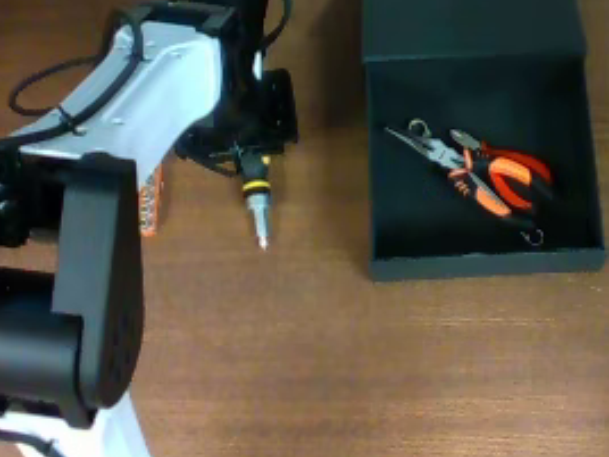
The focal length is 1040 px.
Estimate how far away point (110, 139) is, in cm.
52.5
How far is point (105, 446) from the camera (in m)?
0.571
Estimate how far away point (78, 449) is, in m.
0.550
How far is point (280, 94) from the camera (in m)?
0.865
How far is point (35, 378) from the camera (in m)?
0.490
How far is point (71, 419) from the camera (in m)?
0.512
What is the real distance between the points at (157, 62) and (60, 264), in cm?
16.4
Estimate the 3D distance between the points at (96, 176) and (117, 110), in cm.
7.7
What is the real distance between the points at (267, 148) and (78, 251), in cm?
38.7
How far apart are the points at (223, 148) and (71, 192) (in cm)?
36.3
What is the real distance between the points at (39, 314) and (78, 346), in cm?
2.5
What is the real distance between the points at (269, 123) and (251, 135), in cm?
2.1
